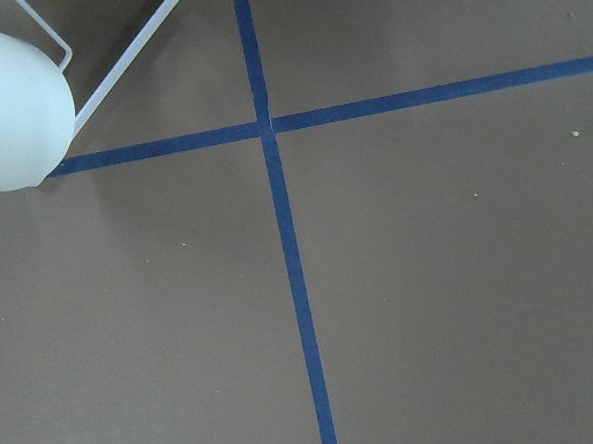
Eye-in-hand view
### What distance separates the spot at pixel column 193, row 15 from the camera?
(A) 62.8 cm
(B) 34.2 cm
B

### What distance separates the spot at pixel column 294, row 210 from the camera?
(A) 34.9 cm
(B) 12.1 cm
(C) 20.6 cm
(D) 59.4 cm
A

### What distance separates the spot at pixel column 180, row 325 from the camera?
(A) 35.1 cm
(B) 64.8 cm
A

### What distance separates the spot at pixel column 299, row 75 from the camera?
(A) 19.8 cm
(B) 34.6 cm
B

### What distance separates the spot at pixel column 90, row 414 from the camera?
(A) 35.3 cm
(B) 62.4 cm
A

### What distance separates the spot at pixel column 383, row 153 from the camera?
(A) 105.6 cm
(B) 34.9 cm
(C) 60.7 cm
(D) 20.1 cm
B

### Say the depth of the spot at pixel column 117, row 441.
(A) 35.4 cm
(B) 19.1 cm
A

